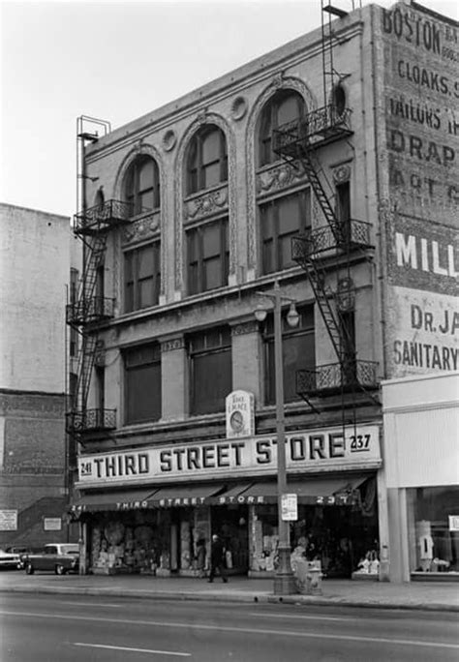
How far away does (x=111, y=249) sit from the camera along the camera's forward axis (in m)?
42.4

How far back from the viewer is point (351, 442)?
102 ft

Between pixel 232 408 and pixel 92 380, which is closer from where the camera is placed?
pixel 232 408

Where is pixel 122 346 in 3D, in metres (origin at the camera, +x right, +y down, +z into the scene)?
(-4.25, 0.63, 41.25)

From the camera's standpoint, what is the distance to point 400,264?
31781 mm

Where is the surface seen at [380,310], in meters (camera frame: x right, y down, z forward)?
(4.50, -0.62, 31.03)

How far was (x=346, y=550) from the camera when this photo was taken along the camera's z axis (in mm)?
32219

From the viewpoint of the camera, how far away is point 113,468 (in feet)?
132

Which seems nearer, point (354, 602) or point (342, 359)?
point (354, 602)

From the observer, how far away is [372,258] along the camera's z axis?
31453 millimetres

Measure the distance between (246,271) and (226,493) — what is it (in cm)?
762

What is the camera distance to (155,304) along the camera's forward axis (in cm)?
4028

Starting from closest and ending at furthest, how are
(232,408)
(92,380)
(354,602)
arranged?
(354,602)
(232,408)
(92,380)

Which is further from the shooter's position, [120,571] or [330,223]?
[120,571]

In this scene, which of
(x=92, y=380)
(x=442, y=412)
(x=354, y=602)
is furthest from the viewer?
(x=92, y=380)

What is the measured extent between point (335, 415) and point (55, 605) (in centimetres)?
1110

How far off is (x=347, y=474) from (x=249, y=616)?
1200cm

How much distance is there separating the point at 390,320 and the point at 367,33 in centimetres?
912

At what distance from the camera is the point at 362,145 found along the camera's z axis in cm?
3219

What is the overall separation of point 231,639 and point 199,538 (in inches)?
850

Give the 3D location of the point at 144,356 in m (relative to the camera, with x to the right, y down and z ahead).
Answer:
(-3.31, 1.00, 40.56)

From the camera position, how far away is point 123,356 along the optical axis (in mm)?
41500

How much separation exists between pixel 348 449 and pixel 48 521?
3401 centimetres
